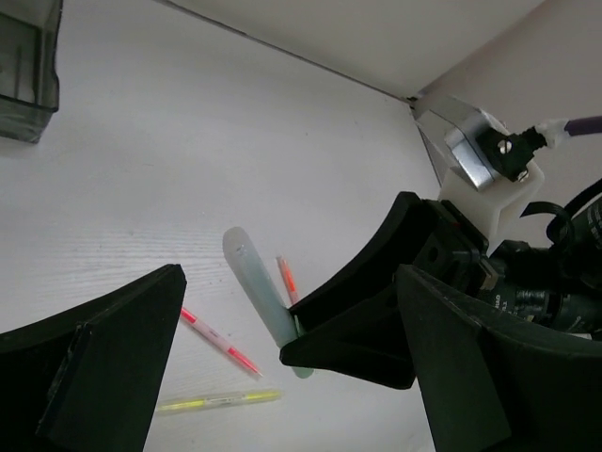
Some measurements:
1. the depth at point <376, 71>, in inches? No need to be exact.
33 inches
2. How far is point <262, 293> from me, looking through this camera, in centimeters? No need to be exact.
22 centimeters
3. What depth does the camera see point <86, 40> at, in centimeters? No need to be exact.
43 centimeters
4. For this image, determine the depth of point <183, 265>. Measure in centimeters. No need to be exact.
41 centimeters
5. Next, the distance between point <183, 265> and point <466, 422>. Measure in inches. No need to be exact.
14 inches
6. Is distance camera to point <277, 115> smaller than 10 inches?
no
